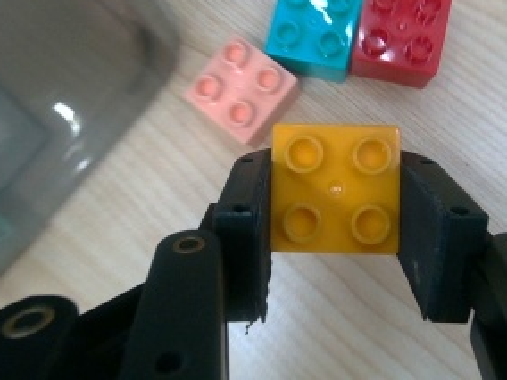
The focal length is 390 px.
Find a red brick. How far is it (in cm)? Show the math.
Location: (400, 31)
Opposite edges: (359, 26), (443, 42)
Size in pixels = sqrt((443 - 359)^2 + (42 - 26)^2) = 86 px
Real size: about 3.1 cm
Depth = focal length * real size / size in pixels = 390 * 3.1 / 86 = 14.1 cm
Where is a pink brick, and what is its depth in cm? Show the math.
Location: (241, 88)
Opposite edges: (217, 124), (268, 58)
Size in pixels = sqrt((268 - 217)^2 + (124 - 58)^2) = 83 px
Real size: about 3.1 cm
Depth = focal length * real size / size in pixels = 390 * 3.1 / 83 = 14.6 cm
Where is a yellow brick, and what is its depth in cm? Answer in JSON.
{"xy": [336, 188], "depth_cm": 10.6}
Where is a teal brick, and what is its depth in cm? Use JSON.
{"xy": [315, 13], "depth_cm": 14.6}
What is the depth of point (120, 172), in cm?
16.6
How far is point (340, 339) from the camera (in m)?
0.153
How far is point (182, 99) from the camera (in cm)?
16.7
